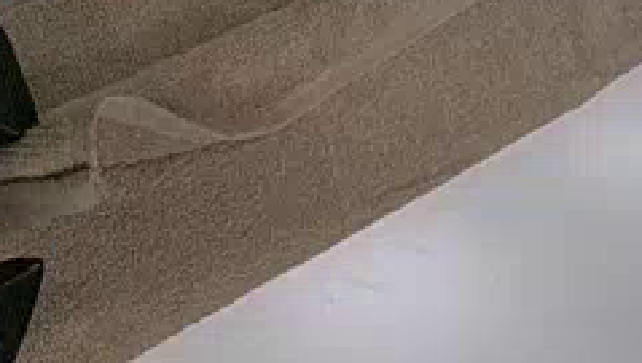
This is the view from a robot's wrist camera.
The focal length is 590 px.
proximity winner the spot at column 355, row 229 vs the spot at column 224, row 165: the spot at column 224, row 165
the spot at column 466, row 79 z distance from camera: 336 millimetres
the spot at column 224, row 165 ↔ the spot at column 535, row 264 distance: 269 millimetres
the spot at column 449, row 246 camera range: 373 millimetres
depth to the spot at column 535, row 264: 434 millimetres
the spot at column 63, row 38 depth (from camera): 210 millimetres
